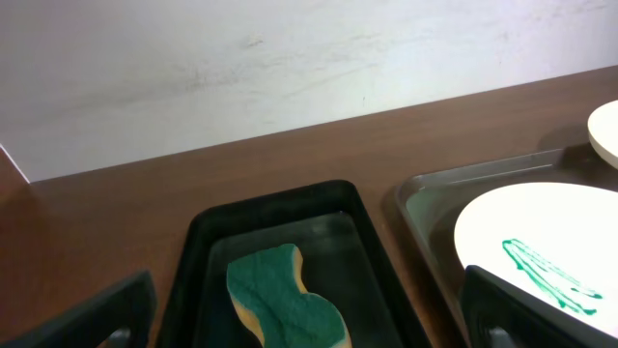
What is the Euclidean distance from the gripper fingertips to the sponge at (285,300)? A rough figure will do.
Approximately 167 millimeters
